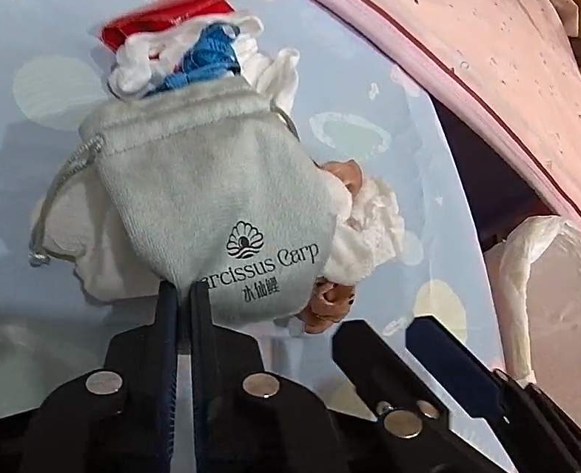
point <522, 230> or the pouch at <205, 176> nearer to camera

pouch at <205, 176>

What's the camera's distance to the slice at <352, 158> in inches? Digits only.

Not in view.

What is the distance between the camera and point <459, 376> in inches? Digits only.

7.1

